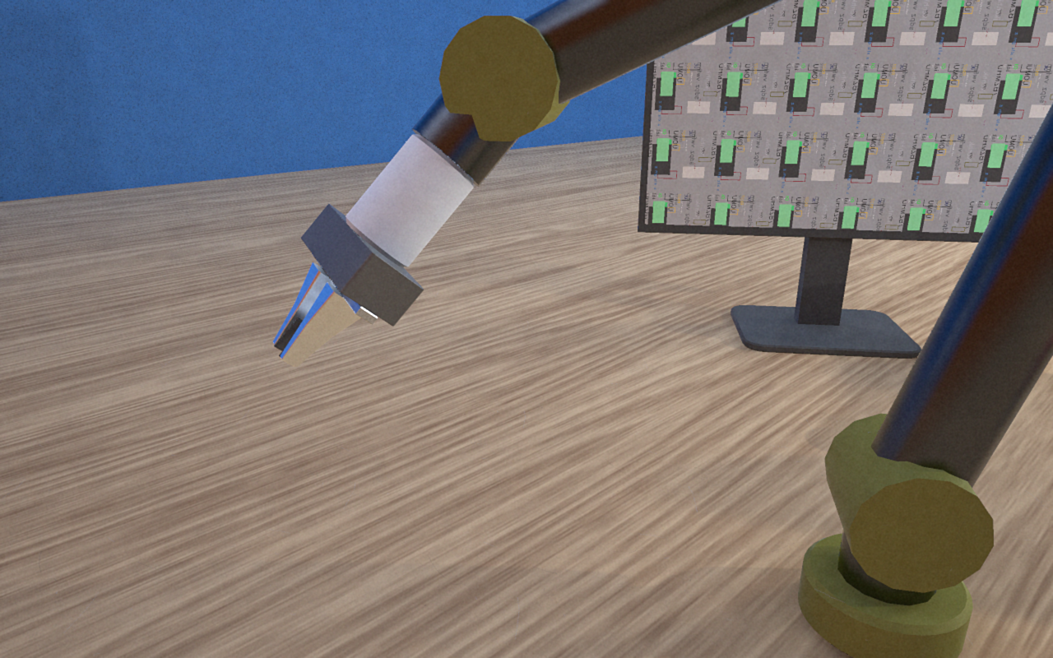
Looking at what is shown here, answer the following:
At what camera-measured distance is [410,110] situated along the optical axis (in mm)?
2721

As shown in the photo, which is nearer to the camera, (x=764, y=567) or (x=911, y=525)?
(x=911, y=525)

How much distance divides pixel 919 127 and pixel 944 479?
647 millimetres

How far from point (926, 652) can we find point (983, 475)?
0.290 m

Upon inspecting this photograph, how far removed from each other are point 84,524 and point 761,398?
0.656 m

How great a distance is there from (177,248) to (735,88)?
1.089 metres

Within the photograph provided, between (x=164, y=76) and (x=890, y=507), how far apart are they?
7.386 feet

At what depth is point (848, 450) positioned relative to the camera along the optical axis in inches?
18.85

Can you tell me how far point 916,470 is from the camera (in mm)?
425

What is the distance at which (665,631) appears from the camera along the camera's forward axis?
0.485 metres

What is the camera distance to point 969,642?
0.476 meters

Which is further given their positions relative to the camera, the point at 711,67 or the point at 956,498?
the point at 711,67

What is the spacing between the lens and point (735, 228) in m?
0.982

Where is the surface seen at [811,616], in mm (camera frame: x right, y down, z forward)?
(184, 186, 483)

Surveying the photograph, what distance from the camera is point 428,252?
144.0 centimetres

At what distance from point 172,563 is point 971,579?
58.0 centimetres

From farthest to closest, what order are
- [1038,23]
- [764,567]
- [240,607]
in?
[1038,23] > [764,567] > [240,607]

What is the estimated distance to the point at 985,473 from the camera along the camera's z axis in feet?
2.209

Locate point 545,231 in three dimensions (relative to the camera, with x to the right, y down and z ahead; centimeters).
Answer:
(4.0, -21.1, 161.8)

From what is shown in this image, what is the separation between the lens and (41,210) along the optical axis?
1811mm

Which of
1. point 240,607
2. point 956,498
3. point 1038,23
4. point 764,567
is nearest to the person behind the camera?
point 956,498

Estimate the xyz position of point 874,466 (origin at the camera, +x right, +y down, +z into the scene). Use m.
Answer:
(0.207, 0.082, 0.444)
